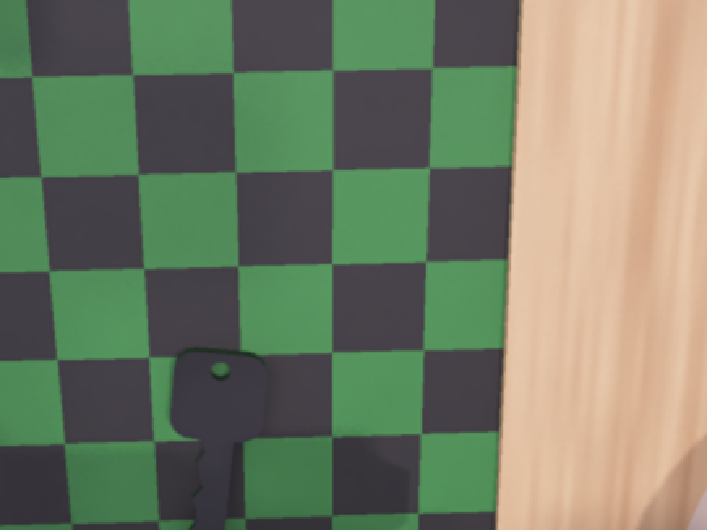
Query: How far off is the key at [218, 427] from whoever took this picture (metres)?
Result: 0.208 metres
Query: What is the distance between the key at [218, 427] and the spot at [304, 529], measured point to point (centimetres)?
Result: 3.2 centimetres
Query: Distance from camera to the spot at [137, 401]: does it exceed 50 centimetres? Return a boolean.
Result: False
